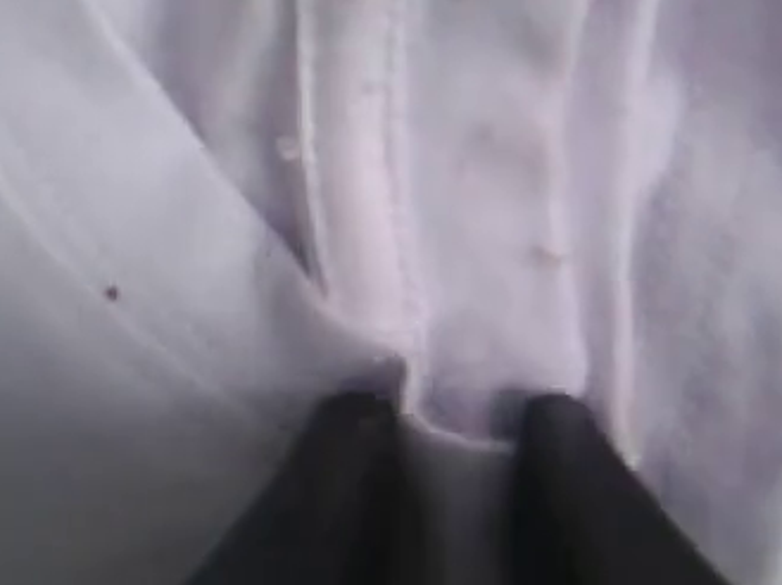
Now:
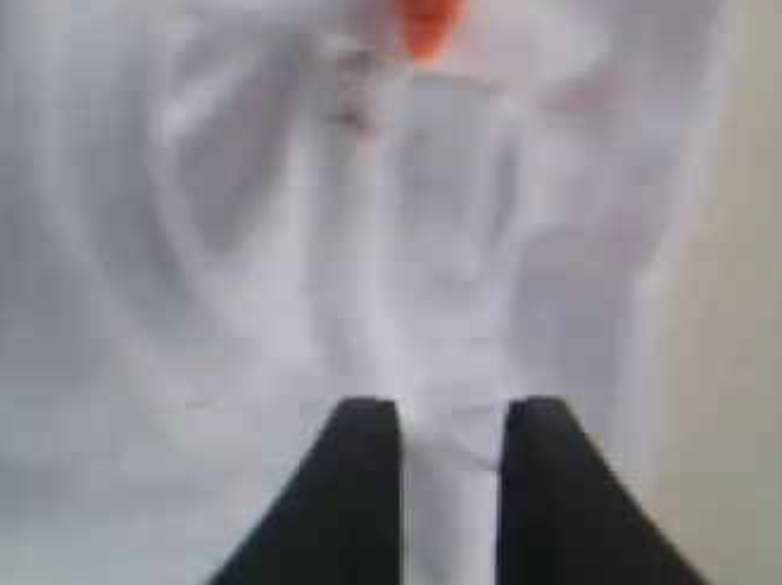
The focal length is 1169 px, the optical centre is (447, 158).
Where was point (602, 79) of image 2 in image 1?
out of view
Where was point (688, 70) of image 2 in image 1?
out of view
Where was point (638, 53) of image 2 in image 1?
out of view
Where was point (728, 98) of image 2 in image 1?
out of view
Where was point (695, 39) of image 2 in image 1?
out of view
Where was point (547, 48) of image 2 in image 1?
out of view
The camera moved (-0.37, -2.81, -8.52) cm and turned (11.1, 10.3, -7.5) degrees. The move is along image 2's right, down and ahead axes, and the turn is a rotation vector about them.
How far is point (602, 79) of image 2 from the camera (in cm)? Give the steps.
Same point in image 1: out of view, so can't triangulate
Depth ≈ 21.9 cm
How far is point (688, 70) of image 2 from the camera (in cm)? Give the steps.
Same point in image 1: out of view, so can't triangulate
Depth ≈ 21.8 cm
